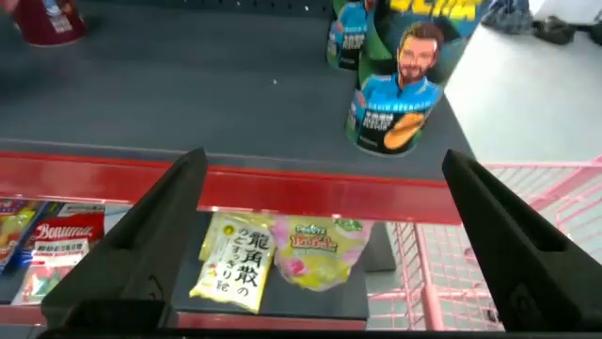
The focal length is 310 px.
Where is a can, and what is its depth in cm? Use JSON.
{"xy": [420, 29], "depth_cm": 18.4}
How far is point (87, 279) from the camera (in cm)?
6.8
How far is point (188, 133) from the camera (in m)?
0.26
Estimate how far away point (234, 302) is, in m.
0.56
